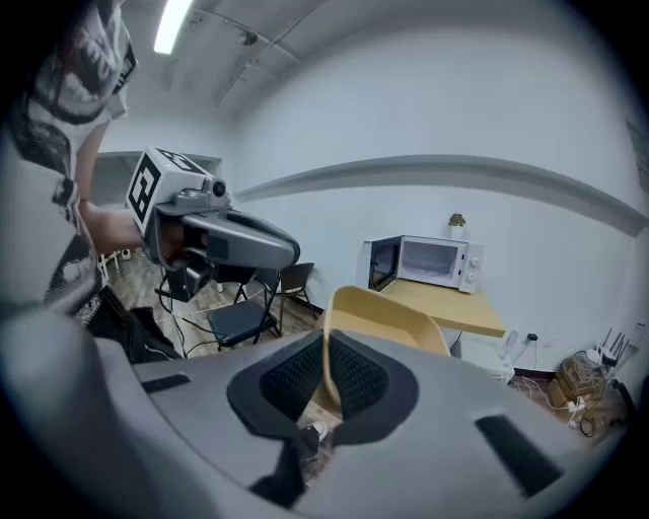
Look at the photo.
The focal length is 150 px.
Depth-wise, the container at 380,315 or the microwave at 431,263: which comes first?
the container
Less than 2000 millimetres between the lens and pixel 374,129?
yes
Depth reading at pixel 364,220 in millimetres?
1228 millimetres
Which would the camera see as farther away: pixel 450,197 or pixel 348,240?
pixel 348,240
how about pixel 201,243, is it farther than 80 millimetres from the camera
yes
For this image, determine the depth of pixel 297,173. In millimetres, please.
1400 millimetres
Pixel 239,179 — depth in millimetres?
2174 millimetres
